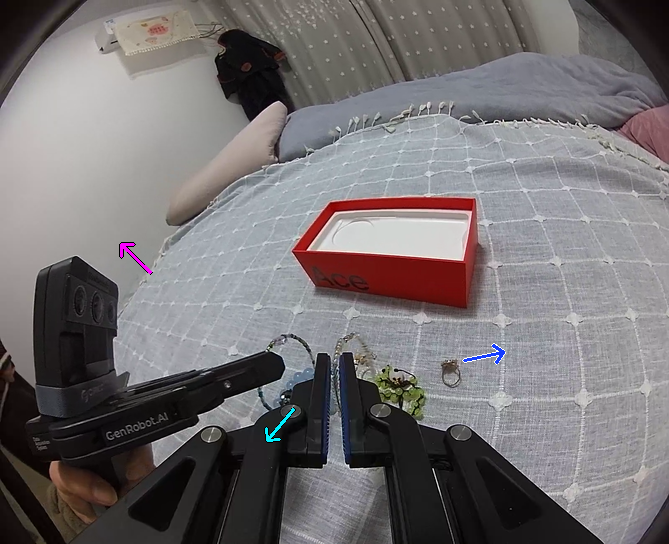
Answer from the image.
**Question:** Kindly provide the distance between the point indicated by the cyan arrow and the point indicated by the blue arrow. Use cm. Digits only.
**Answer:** 18.3

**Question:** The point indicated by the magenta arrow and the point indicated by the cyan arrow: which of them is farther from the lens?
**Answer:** point indicated by the magenta arrow

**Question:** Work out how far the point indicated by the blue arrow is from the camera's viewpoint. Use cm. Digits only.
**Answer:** 16.8

